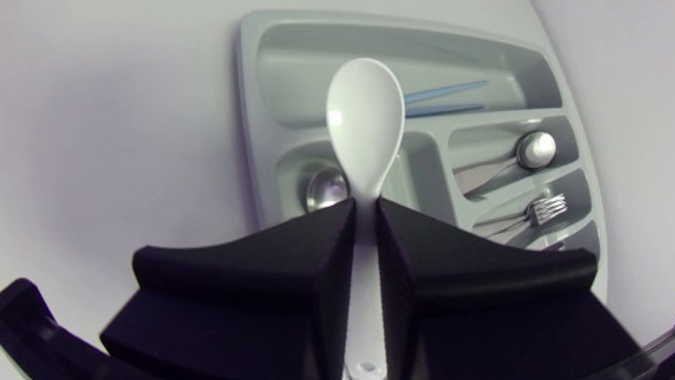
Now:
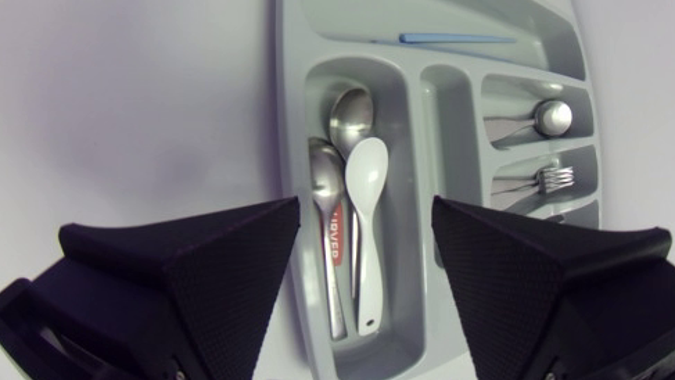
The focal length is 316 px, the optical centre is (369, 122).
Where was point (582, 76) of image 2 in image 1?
[560, 104]
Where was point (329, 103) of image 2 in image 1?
[303, 184]
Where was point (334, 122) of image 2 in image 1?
[311, 202]
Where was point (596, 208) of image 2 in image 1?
[594, 228]
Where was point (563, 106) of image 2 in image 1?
[544, 136]
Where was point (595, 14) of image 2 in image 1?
[567, 33]
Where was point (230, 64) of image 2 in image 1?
[209, 158]
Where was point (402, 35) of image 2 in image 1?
hidden
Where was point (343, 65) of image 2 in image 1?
[311, 149]
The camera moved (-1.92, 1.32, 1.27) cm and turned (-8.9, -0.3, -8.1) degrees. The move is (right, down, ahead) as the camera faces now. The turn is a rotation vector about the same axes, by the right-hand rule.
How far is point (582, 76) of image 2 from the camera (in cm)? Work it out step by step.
Same point in image 1: (560, 104)
Lens distortion: too large to triangulate
Depth ≈ 31.4 cm
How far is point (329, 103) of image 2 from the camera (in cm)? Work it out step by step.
Same point in image 1: (303, 184)
Lens distortion: small
Without the rotation = (303, 184) rotated by (8.9, 0.3, 8.1) degrees = (301, 125)
Parallax in x = 301 - 329 = -28 px
Pixels from centre = 301 - 369 = -68 px
Depth = (focal length * move right - pixels from centre * move ahead) / parallax = (316 * (-1.92) - (-68) * 1.27) / (-28) = (-606.72 - (-86.36)) / (-28) = -520.36 / (-28) = 18.6 cm
